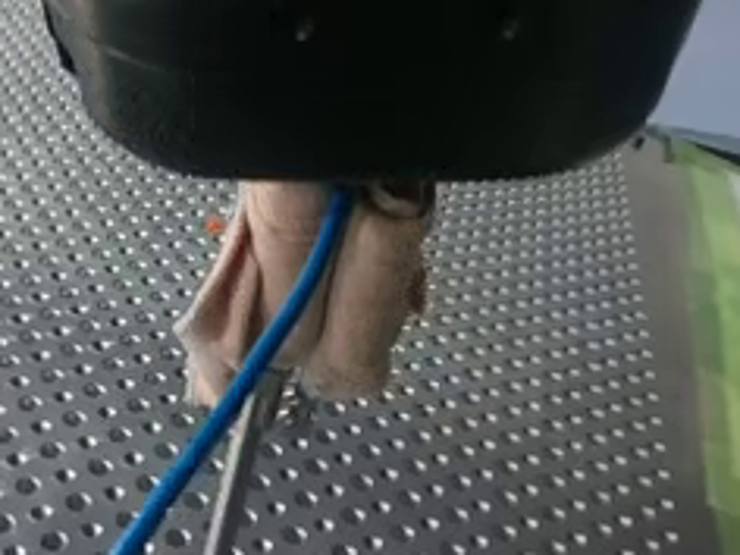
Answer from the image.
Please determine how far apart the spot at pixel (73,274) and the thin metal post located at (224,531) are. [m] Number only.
0.229
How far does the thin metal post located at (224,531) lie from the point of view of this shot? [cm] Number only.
28.0
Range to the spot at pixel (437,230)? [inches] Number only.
23.9
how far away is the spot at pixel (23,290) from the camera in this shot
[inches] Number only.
17.6
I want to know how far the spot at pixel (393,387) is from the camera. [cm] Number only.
46.0
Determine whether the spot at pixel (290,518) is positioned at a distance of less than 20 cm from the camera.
no
